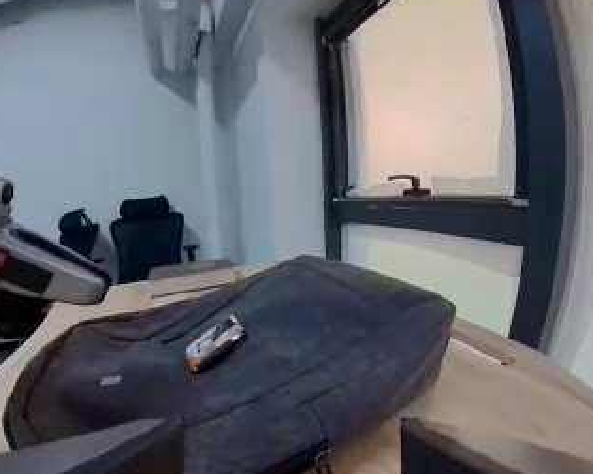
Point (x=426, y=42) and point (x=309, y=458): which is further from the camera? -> point (x=426, y=42)
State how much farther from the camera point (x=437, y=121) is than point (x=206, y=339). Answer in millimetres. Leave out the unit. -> 520
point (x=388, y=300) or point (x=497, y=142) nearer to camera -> point (x=388, y=300)
